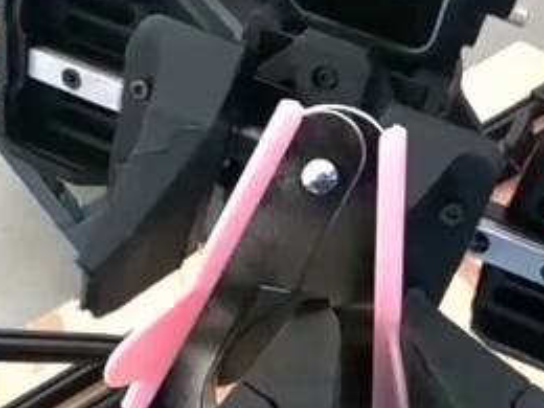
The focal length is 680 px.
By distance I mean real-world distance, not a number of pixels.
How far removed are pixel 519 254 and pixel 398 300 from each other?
9.2 centimetres

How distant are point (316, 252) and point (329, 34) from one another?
0.310 ft

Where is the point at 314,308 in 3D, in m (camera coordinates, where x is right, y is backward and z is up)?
(0.006, -0.100, -0.015)

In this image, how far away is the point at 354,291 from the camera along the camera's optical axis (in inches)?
4.40

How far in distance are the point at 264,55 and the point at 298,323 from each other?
0.106 m

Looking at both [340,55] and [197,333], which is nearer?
[197,333]

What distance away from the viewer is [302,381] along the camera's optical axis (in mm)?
75

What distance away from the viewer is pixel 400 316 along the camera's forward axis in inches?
3.84

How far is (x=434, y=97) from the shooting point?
0.610 feet

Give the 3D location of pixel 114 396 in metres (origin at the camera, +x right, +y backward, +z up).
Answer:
(-0.151, -0.660, -0.185)

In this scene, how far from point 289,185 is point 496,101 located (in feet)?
2.407

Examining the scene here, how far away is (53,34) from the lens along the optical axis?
0.202m

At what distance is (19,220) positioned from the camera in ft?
8.071

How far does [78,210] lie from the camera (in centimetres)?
204.1

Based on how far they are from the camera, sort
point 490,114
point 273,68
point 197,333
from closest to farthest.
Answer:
1. point 197,333
2. point 273,68
3. point 490,114

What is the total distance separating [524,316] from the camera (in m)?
0.183

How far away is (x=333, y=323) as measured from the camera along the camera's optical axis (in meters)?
0.094

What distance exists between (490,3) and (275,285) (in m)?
0.116

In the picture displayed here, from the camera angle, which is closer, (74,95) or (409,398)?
(409,398)

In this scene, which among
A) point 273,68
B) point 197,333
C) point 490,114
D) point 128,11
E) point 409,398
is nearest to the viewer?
point 409,398

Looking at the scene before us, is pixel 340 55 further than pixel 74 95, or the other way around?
pixel 74 95

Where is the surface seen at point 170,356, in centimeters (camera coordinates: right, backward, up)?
(-1.6, -11.1, -2.5)

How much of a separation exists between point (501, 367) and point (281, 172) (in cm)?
5.2
